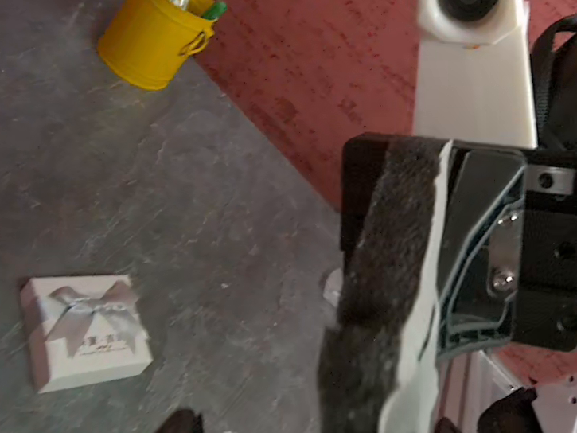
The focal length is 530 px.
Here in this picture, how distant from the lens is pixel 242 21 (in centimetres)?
82.1

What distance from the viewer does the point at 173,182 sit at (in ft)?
2.063

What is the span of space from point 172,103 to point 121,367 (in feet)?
1.197

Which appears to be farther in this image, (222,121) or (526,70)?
(222,121)

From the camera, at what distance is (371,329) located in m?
0.089

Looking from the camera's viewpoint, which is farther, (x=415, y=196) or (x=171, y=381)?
(x=171, y=381)

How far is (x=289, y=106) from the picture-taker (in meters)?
0.836

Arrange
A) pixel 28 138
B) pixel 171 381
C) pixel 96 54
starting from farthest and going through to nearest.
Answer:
pixel 96 54, pixel 28 138, pixel 171 381

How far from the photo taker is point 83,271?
49.6 cm

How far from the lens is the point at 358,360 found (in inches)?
3.41

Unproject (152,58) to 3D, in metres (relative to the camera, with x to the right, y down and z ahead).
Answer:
(-0.157, -0.181, 0.668)

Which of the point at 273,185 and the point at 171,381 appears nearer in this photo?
the point at 171,381

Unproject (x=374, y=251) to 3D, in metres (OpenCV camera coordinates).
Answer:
(0.017, 0.006, 0.101)

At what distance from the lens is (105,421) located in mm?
433

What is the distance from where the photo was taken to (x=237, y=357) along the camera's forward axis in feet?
1.760

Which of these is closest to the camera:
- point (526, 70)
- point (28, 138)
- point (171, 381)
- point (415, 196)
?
point (415, 196)

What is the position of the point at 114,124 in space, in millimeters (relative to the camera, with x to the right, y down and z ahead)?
(-183, -99, 627)

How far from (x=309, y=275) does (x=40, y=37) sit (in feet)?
1.295

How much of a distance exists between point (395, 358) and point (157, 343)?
0.433 meters

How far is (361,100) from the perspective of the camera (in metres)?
0.785

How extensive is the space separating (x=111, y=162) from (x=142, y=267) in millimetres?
120

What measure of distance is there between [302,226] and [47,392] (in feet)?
1.210

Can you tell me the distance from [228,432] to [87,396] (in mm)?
115
